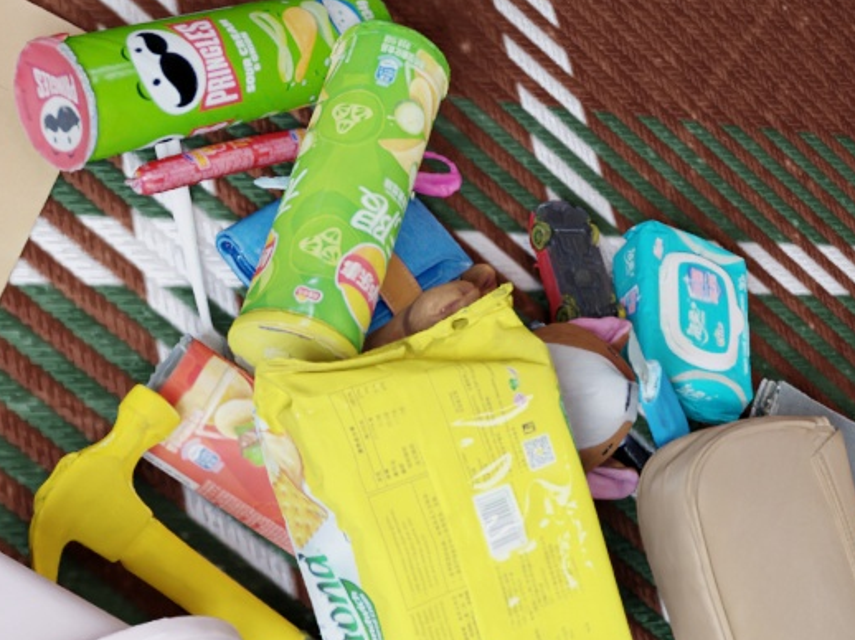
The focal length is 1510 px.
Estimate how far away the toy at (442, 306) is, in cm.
89.2
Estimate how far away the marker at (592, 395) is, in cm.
98.6
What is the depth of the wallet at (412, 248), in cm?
91.7
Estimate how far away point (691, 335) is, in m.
1.007
